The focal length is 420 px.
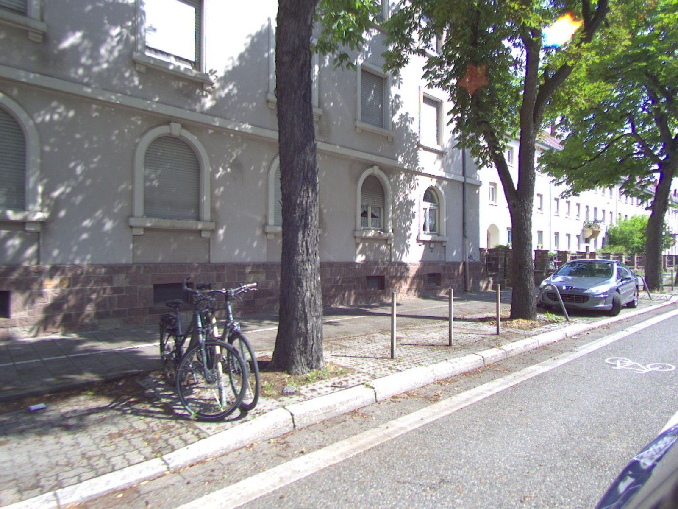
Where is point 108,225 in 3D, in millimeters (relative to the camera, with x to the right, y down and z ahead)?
(-4169, -506, 7320)

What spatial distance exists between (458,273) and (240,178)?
923cm

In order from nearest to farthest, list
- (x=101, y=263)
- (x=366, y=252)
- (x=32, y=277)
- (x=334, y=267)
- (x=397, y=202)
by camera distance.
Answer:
(x=32, y=277) < (x=101, y=263) < (x=334, y=267) < (x=366, y=252) < (x=397, y=202)

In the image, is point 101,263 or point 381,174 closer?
point 101,263

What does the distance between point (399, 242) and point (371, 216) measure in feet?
7.04

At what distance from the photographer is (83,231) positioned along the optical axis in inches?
277

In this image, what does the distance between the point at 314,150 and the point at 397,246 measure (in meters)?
8.39

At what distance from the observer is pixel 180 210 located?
27.5ft

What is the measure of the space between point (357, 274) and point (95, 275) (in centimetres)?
666

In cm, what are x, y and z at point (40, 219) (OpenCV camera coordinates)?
(-487, -56, 652)

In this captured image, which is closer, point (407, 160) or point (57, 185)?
point (57, 185)

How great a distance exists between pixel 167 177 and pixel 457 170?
10.7 m

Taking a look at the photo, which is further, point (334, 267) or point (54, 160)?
point (334, 267)

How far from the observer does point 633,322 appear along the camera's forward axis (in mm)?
10397

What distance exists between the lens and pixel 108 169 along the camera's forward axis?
7296 mm

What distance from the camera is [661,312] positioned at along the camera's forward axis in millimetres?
12532

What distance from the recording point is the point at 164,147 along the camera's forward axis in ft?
26.8

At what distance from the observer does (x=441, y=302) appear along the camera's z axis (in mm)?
12411

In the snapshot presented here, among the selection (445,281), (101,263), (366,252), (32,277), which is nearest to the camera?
(32,277)

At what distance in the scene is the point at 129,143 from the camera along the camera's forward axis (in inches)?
298

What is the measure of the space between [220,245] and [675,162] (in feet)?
59.3

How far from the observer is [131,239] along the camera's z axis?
24.9ft

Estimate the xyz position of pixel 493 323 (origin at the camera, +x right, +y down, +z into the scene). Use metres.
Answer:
(3.24, 1.40, 9.16)
